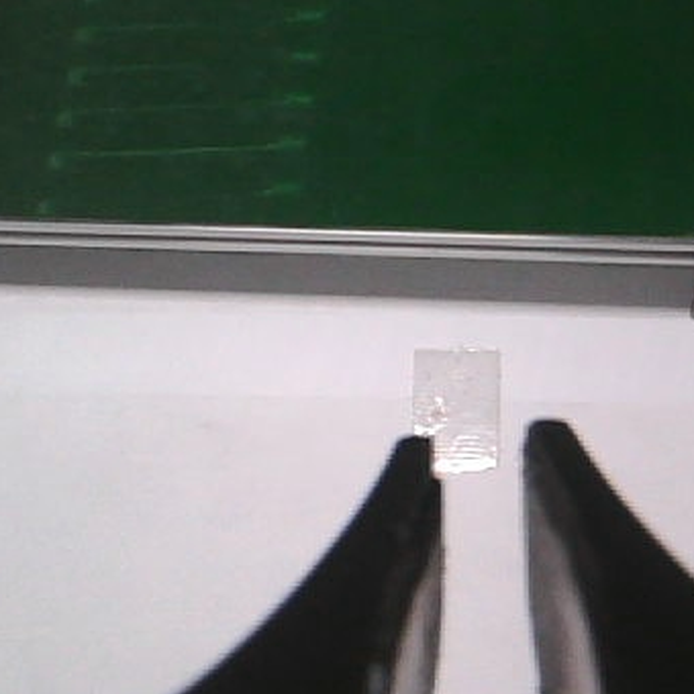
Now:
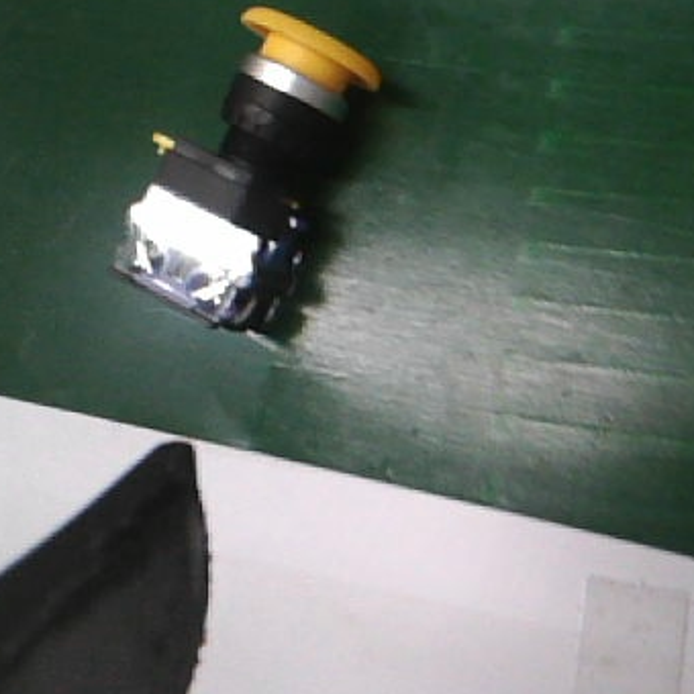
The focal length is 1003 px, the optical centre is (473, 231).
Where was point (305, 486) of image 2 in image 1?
[156, 328]
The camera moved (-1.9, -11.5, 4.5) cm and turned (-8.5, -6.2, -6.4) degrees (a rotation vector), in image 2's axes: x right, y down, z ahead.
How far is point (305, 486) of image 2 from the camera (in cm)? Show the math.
In image 1: (156, 328)
Lens distortion: small
With the camera's turn undone = (156, 328) rotated by (8.5, 6.2, 6.4) degrees = (272, 149)
Disparity in y = 149 - 486 = -337 px
Pixels from centre = 149 - 231 = -82 px
Depth = (focal length * move down - pixels from centre * move ahead) / disparity = (1003 * (-11.5) - (-82) * 4.5) / (-337) = (-11534.5 - (-369)) / (-337) = -11165.5 / (-337) = 33.1 cm
